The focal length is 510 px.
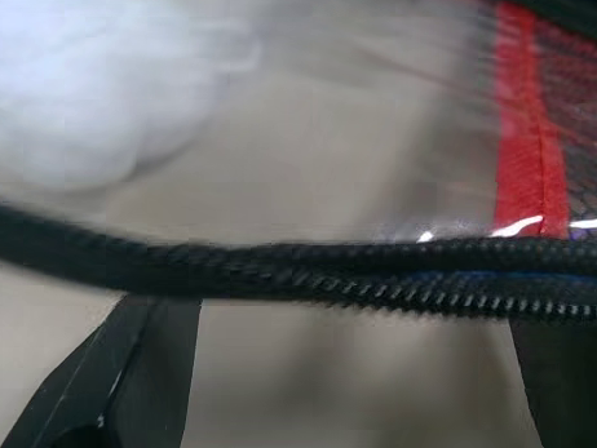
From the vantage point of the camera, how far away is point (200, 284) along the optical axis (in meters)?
0.07

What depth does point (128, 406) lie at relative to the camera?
0.210 ft

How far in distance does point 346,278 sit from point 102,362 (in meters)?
0.03

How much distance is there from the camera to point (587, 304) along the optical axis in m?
0.06

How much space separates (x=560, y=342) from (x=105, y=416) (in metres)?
0.06

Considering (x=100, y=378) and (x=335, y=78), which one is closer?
(x=100, y=378)

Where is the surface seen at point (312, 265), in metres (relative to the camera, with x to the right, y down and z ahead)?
(0.002, 0.005, 0.064)

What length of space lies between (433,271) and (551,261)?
1.5cm

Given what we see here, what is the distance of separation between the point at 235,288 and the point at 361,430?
0.05 metres

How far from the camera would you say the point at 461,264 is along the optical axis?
6.4 centimetres

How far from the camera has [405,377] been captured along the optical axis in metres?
0.11

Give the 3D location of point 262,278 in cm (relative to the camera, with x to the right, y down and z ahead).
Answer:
(-0.4, 0.7, 6.4)

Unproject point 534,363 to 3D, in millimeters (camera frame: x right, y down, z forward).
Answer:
(40, 24, 84)

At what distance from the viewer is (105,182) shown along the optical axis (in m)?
0.13

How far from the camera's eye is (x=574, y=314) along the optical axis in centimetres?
6.4

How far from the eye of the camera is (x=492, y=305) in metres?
0.06

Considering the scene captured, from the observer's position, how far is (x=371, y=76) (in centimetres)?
18.3

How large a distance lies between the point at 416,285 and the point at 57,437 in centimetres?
4.6

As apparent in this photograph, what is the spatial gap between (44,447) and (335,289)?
0.04 metres
